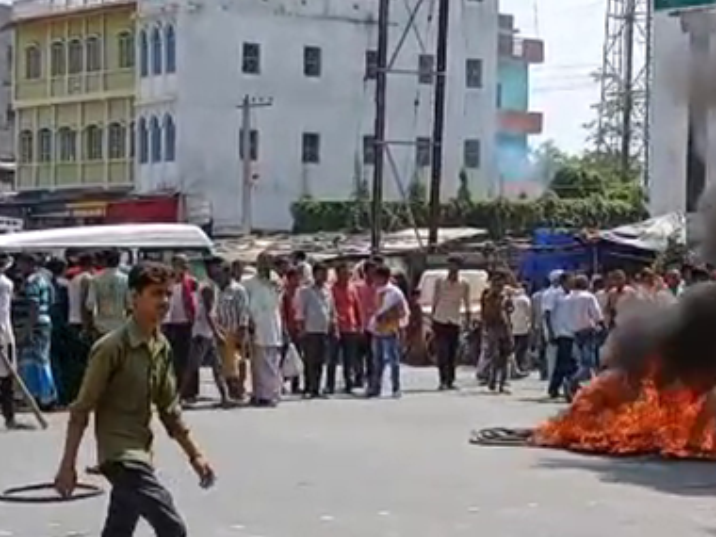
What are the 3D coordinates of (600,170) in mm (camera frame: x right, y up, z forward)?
(8710, 3525, 67215)

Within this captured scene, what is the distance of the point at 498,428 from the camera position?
17.8m

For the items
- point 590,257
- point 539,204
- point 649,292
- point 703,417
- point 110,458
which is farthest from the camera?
point 539,204

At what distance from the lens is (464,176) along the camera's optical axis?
64.3 metres

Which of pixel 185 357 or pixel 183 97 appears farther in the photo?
pixel 183 97

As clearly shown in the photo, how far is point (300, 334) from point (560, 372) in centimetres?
311

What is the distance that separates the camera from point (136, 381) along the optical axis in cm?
759

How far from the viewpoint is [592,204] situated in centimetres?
5438

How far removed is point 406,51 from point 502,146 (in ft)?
20.3

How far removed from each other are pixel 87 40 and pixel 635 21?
19.0 m

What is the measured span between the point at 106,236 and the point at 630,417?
9.00 m

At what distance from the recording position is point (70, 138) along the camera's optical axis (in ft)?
217

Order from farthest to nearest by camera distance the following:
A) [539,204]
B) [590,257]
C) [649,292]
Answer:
1. [539,204]
2. [590,257]
3. [649,292]

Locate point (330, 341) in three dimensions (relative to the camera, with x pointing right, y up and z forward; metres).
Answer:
(-0.33, -0.88, 22.47)

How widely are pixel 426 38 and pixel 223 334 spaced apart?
4752 centimetres

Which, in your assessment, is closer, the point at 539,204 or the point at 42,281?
the point at 42,281

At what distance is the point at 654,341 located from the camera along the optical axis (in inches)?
611

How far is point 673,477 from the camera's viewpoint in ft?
46.6

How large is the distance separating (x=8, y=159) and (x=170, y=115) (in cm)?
1938

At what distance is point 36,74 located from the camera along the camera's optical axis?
6767 cm

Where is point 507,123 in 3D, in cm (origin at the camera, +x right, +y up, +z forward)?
(606, 587, 7568)

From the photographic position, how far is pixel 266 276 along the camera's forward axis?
68.5ft

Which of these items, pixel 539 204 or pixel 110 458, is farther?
pixel 539 204
